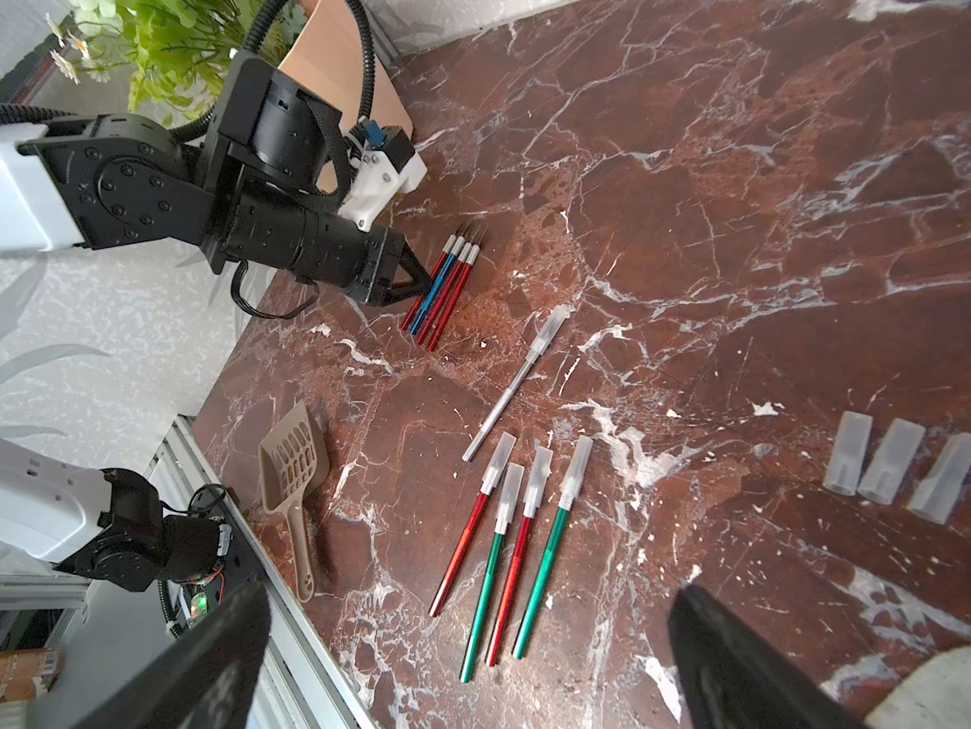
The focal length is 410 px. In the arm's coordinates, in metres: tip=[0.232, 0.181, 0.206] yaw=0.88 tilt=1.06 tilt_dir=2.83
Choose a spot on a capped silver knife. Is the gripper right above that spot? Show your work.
Capped silver knife: at (519, 381)
Spot straight below the gripper: (653, 601)
Error right in the picture ≈ -0.075 m
Error up in the picture ≈ 0.151 m
Picture right, in the arm's axes = (cos(yaw), sin(yaw)) = (cos(0.88), sin(0.88)) = (0.637, 0.771)
Picture up, in the arm's axes = (-sin(yaw), cos(yaw)) = (-0.771, 0.637)
Move = error right × picture right + error up × picture up = -0.075 × (0.637, 0.771) + 0.151 × (-0.771, 0.637) = (-0.164, 0.038) m
Goal = tip + move = (0.232, 0.181) + (-0.164, 0.038) = (0.068, 0.219) m
Length of the move = √((-0.164)² + 0.038²) = 0.168 m
Lined up (within 0.02 m)? 0.168 ≥ 0.02, so no
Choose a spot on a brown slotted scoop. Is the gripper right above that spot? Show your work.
Brown slotted scoop: at (295, 468)
Spot straight below the gripper: (653, 601)
Error right in the picture ≈ -0.363 m
Error up in the picture ≈ 0.122 m
Picture right, in the arm's axes = (cos(yaw), sin(yaw)) = (cos(0.88), sin(0.88)) = (0.637, 0.771)
Picture up, in the arm's axes = (-sin(yaw), cos(yaw)) = (-0.771, 0.637)
Move = error right × picture right + error up × picture up = -0.363 × (0.637, 0.771) + 0.122 × (-0.771, 0.637) = (-0.325, -0.202) m
Goal = tip + move = (0.232, 0.181) + (-0.325, -0.202) = (-0.093, -0.021) m
Length of the move = √((-0.325)² + (-0.202)²) = 0.383 m
Lined up (within 0.02 m)? 0.383 ≥ 0.02, so no
